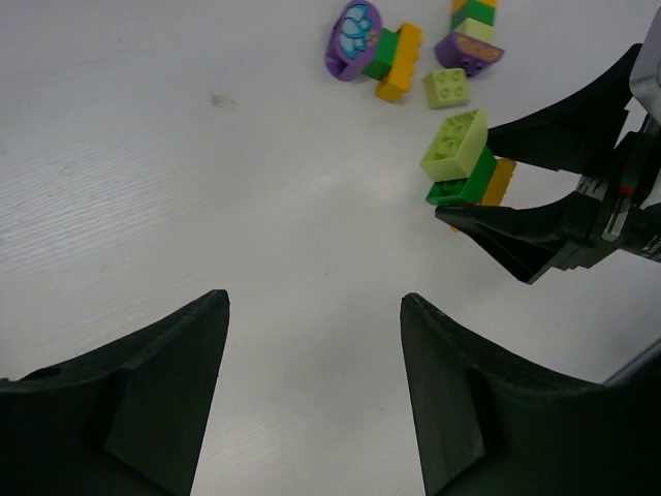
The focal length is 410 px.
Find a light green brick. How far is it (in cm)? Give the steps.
Location: (446, 85)
Endpoints: (425, 91), (467, 84)
Size in the image = √((467 − 425)² + (91 − 84)²) = 43 px
Physical size ≈ 4.2 cm
Distance = focal length × physical size ÷ size in the image = 410 × 4.2 ÷ 43 = 40.0 cm
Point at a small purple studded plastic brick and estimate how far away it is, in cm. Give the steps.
Location: (458, 51)
Endpoints: (437, 44), (492, 64)
Size in the image = √((492 − 437)² + (64 − 44)²) = 59 px
Physical size ≈ 5.8 cm
Distance = focal length × physical size ÷ size in the image = 410 × 5.8 ÷ 59 = 40.3 cm
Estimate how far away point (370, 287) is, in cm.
38.1
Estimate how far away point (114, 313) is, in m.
0.314
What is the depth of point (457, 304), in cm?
40.9
